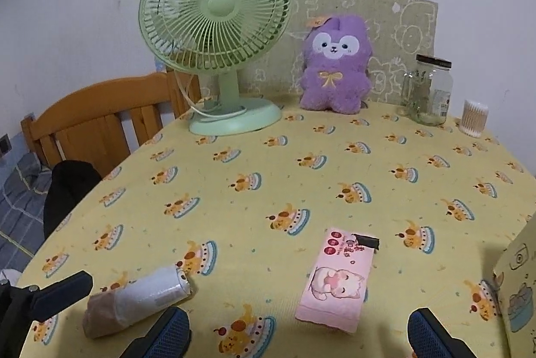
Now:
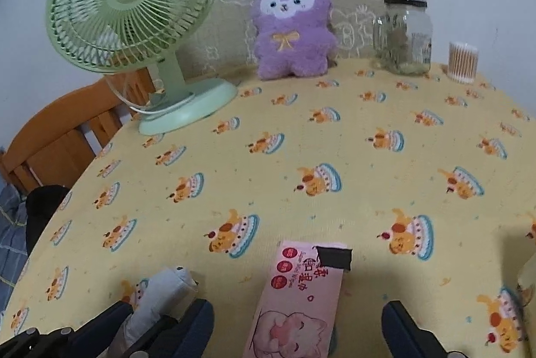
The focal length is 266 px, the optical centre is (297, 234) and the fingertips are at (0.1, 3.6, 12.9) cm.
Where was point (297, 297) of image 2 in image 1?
[343, 260]
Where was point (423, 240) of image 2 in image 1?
[427, 241]
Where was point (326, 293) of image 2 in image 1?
[363, 261]
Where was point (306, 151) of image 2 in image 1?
[344, 172]
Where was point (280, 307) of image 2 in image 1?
[331, 265]
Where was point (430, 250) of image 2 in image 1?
[431, 248]
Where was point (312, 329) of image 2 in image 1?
[354, 280]
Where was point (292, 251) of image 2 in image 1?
[338, 234]
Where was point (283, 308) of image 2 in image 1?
[334, 266]
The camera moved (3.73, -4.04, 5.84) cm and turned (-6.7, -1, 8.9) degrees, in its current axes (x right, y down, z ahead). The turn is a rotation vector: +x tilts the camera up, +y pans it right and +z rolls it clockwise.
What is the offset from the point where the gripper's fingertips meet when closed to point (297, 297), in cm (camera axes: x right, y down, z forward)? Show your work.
In image 1: (343, 260)
Lens distortion: small
Without the rotation = (343, 260) rotated by (6.7, 1, -8.9) degrees = (349, 221)
Parallax in y = 221 − 297 = -76 px
Pixels from centre = 221 − 234 = -13 px
Depth = (focal length × move down − pixels from centre × move ahead) ÷ parallax = (266 × (-4.04) − (-13) × 5.84) ÷ (-76) = (-1074.64 − (-75.92)) ÷ (-76) = -998.72 ÷ (-76) = 13.1 cm
Right of the camera = (x − centre x) × depth ÷ focal length = (297 − 297) × 13.1 ÷ 266 = 0.0 cm
Down from the camera = (y − centre y) × depth ÷ focal length = (297 − 234) × 13.1 ÷ 266 = 3.1 cm
From the fingertips = (right, down, depth) − fingertips = (0.0, 3.1, 13.1) − (0.1, 3.6, 12.9) = (-0.1, -0.5, 0.2) cm
Between the fingers? yes
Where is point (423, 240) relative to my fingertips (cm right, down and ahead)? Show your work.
In image 1: (427, 241)
Lens distortion: significant, but it mostly cancels in the depth
Without the rotation = (427, 241) rotated by (6.7, 1, -8.9) degrees = (431, 189)
Parallax in y = 189 − 240 = -51 px
Pixels from centre = 189 − 234 = -45 px
Depth = (focal length × move down − pixels from centre × move ahead) ÷ parallax = (266 × (-4.04) − (-45) × 5.84) ÷ (-51) = (-1074.64 − (-262.8)) ÷ (-51) = -811.84 ÷ (-51) = 15.9 cm
Right of the camera ≈ 8.2 cm
Down from the camera ≈ 0.4 cm
From the fingertips = (right, down, depth) − fingertips = (8.2, 0.4, 15.9) − (0.1, 3.6, 12.9) = (8.1, -3.2, 3.0) cm
Between the fingers? no
